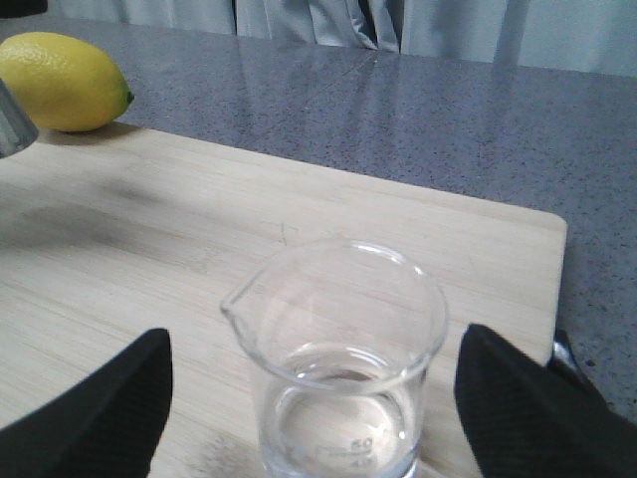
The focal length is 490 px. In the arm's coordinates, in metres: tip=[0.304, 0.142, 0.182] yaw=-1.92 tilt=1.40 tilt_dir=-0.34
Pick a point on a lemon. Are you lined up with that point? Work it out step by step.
Lemon: at (65, 82)
Going straight down, the gripper lands at: (332, 470)
Offset right in the image ≈ -0.156 m
Offset up in the image ≈ 0.226 m
Image right, in the arm's axes = (cos(yaw), sin(yaw)) = (cos(-1.92), sin(-1.92)) = (-0.342, -0.940)
Image up, in the arm's axes = (-sin(yaw), cos(yaw)) = (0.940, -0.342)
Move = offset right · image right + offset up · image up = -0.156 · (-0.342, -0.940) + 0.226 · (0.940, -0.342) = (0.266, 0.069) m
New position = tip + move = (0.304, 0.142) + (0.266, 0.069) = (0.570, 0.211) m
Distance to move = √(0.266² + 0.069²) = 0.275 m
Lined up (within 0.02 m)? 0.275 ≥ 0.02, so no
